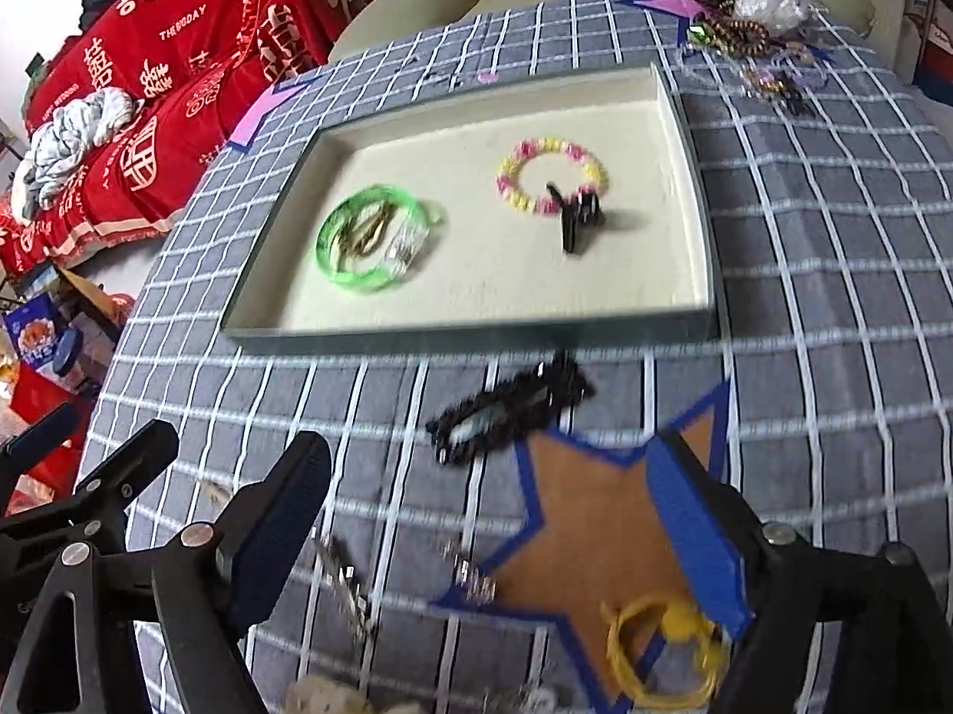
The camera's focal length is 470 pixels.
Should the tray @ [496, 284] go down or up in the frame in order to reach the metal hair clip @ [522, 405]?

down

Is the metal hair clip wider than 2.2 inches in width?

no

